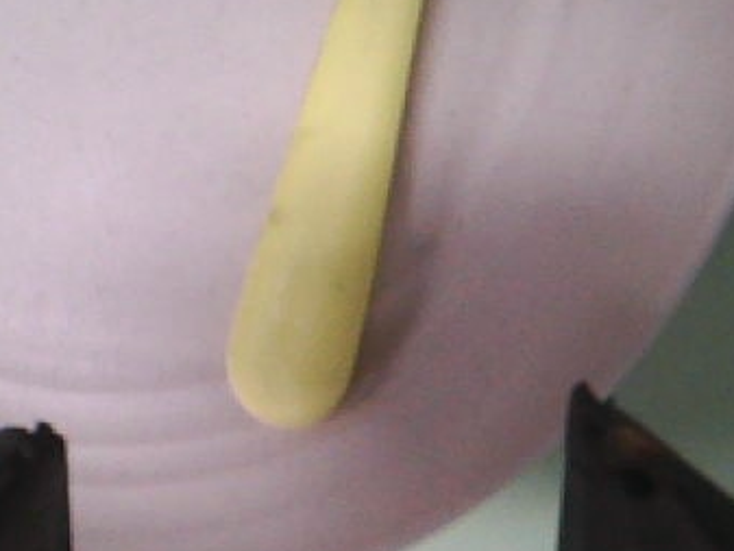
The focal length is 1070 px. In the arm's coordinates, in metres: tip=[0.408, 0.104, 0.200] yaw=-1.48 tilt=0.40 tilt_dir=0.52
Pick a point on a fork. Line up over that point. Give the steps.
Fork: pixel (306, 295)
Where the gripper would land: (378, 395)
Error right in the picture ≈ -0.013 m
Error up in the picture ≈ 0.016 m
Picture right, in the arm's axes = (cos(yaw), sin(yaw)) = (cos(-1.48), sin(-1.48)) = (0.091, -0.996)
Picture up, in the arm's axes = (-sin(yaw), cos(yaw)) = (0.996, 0.091)
Move = error right × picture right + error up × picture up = -0.013 × (0.091, -0.996) + 0.016 × (0.996, 0.091) = (0.015, 0.014) m
Goal = tip + move = (0.408, 0.104) + (0.015, 0.014) = (0.423, 0.118) m
Distance to move = √(0.015² + 0.014²) = 0.021 m
Lined up to begin with (within 0.02 m)? 0.021 ≥ 0.02, so no
